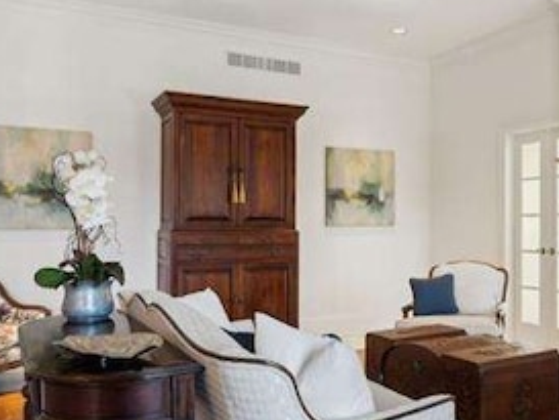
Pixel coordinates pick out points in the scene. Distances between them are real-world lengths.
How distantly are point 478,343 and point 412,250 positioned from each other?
12.1ft

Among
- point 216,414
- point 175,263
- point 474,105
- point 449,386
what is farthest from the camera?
point 474,105

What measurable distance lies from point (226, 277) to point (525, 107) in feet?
10.5

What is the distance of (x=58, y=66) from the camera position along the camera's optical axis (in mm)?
5764

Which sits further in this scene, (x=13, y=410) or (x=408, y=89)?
(x=408, y=89)

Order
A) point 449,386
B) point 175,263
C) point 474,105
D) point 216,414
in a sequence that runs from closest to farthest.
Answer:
point 216,414, point 449,386, point 175,263, point 474,105

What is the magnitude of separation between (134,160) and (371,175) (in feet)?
7.94

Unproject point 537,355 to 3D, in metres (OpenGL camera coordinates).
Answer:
(1.31, -0.74, -2.98)

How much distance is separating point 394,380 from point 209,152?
9.12 feet

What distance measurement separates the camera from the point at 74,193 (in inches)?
102

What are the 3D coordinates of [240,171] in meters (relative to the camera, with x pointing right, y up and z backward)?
(-0.30, 0.33, -5.67)

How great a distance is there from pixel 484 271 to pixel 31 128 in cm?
395

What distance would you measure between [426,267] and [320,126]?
6.67 feet

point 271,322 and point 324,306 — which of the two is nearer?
point 271,322

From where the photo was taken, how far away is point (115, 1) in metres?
5.72

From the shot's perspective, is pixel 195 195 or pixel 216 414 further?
pixel 195 195

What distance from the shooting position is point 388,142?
6.91m

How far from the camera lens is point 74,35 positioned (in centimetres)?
581

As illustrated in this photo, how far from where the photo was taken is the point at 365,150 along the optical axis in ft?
22.3

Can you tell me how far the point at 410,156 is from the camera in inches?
277

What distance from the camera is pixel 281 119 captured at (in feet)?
19.1

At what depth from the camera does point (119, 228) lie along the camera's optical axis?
5834 millimetres

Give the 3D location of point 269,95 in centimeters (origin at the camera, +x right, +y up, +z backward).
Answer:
(-6, 113, -642)
